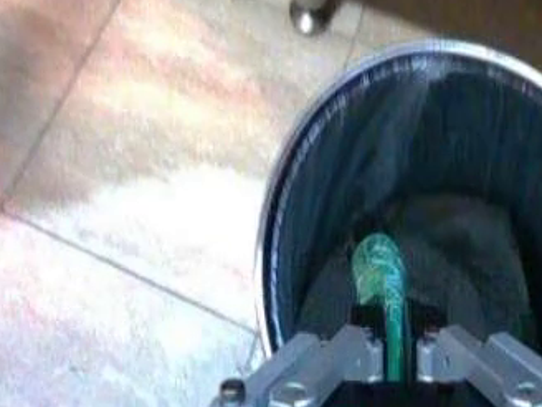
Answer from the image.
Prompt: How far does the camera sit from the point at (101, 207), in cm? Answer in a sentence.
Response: Along the camera's viewing axis, the point at (101, 207) is 60 cm out.

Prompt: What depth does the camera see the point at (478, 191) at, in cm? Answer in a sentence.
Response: The camera is separated from the point at (478, 191) by 40 cm.

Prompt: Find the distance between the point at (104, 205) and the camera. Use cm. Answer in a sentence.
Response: The point at (104, 205) has a depth from the camera of 60 cm.

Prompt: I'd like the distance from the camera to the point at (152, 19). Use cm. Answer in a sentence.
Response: The camera sees the point at (152, 19) at a depth of 67 cm.

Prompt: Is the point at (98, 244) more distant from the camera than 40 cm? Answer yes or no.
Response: Yes.

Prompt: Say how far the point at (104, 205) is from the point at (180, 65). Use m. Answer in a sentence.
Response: From the point at (104, 205) to the point at (180, 65) it is 0.15 m.

